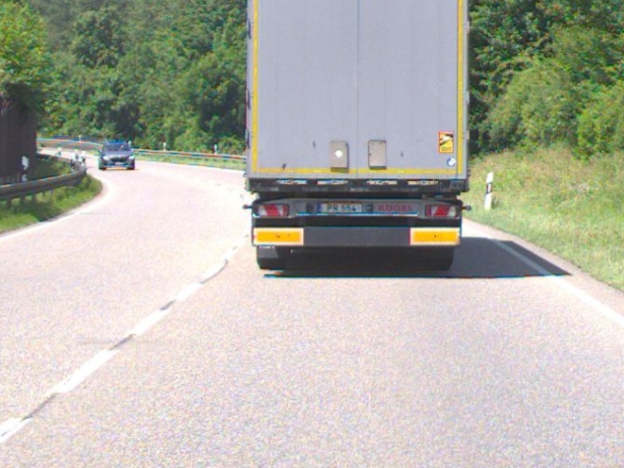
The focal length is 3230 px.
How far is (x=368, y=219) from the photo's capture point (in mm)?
37297

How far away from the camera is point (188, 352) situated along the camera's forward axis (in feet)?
76.2

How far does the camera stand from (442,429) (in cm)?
1707

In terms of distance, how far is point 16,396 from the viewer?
1923cm

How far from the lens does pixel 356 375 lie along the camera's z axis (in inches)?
833

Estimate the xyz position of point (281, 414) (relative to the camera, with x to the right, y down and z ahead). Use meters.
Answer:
(-0.17, 1.00, 17.95)

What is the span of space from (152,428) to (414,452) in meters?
1.86

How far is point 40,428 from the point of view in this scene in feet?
56.0

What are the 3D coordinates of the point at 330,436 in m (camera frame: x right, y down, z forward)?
(0.10, 1.03, 16.64)

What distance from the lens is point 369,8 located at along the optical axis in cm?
3608

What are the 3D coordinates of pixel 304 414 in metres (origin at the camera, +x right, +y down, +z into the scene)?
(-0.04, 1.00, 17.99)

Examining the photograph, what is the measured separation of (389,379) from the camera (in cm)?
2044

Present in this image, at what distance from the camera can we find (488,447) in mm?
15983
